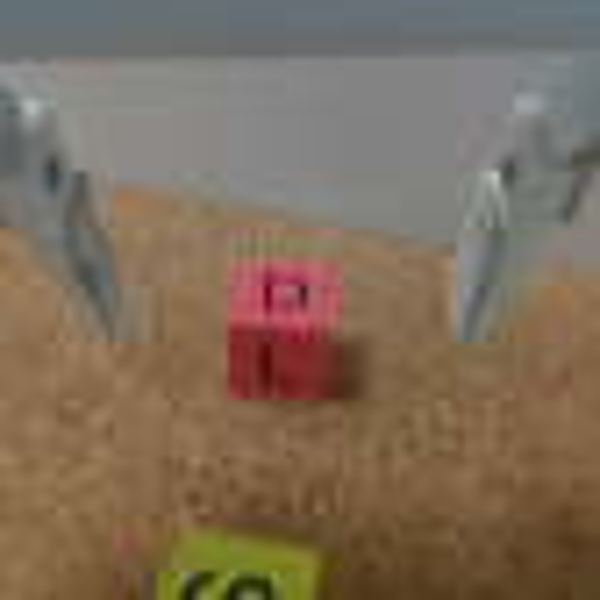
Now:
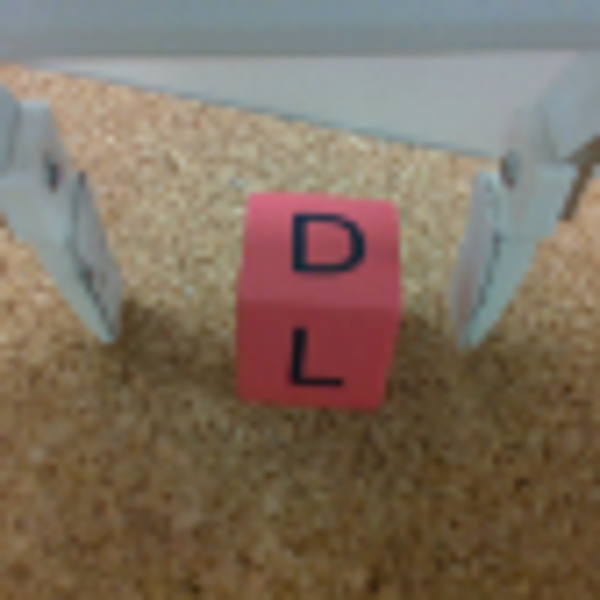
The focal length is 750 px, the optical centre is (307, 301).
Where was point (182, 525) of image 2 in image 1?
[191, 464]
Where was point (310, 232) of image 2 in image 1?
[275, 284]
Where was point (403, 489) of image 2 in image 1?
[333, 447]
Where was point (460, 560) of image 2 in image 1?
[366, 485]
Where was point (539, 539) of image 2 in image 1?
[418, 475]
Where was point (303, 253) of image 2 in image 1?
[270, 297]
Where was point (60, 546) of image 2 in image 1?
[115, 474]
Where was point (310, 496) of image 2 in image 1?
[273, 450]
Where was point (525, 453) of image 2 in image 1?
[416, 427]
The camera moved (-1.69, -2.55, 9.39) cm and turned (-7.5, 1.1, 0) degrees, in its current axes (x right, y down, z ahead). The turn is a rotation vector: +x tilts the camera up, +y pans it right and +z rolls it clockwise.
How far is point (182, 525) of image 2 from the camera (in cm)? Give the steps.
Same point in image 1: (191, 464)
Lens distortion: small
Without the rotation = (191, 464) rotated by (7.5, -1.1, 0) degrees = (179, 364)
Parallax in y = 364 - 525 = -161 px
Pixels from centre = 364 - 301 = 63 px
Depth = (focal length · move down - pixels from centre · move ahead) / parallax = (750 · (-2.55) - 63 · 9.39) / (-161) = (-1912.5 - 591.57) / (-161) = -2504.07 / (-161) = 15.6 cm
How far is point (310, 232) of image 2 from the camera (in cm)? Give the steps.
Same point in image 1: (275, 284)
Lens distortion: small
Without the rotation = (275, 284) rotated by (7.5, -1.1, 0) degrees = (260, 185)
Parallax in x = 260 - 310 = -50 px
Pixels from centre = 260 - 307 = -47 px
Depth = (focal length · move right - pixels from centre · move ahead) / parallax = (750 · (-1.69) - (-47) · 9.39) / (-50) = (-1267.5 - (-441.33)) / (-50) = -826.17 / (-50) = 16.5 cm
